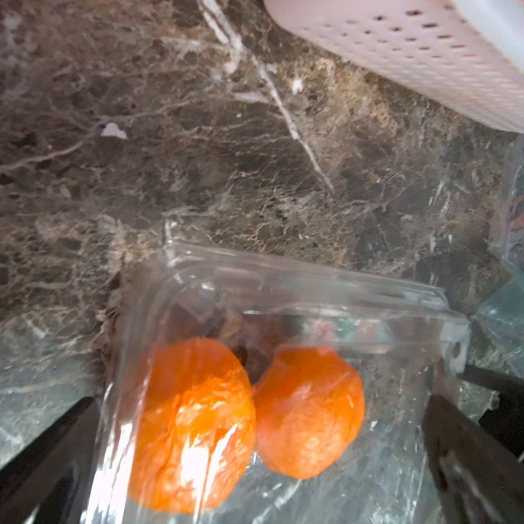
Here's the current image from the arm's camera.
[request] How far do the arm's fingertips sit from the container located at 305,298? Roughly is fine.
[reply] approximately 11 cm
